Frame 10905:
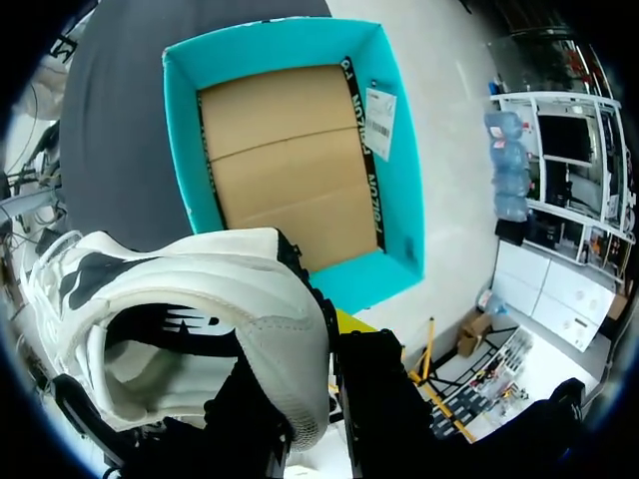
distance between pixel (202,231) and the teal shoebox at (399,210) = 0.283 m
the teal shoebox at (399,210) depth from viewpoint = 0.320 m
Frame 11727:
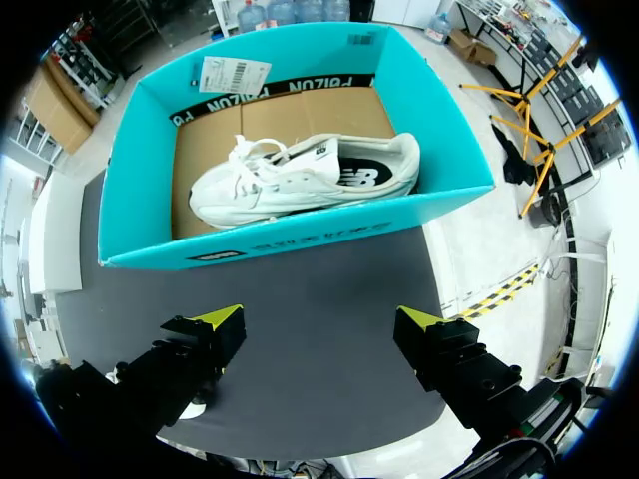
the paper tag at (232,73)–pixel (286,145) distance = 0.158 m
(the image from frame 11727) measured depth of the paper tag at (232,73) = 0.240 m
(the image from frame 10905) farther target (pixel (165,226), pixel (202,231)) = Pixel (165,226)
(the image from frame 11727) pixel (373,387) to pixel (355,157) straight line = 0.332 m
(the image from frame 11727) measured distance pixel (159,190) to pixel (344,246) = 0.298 m
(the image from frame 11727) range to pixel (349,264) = 0.284 m
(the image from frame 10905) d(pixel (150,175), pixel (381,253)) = 0.471 m
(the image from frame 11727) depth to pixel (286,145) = 0.309 m
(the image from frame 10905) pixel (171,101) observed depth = 0.148 m
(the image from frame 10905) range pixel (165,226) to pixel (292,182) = 0.249 m
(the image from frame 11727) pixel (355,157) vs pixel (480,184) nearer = Pixel (480,184)
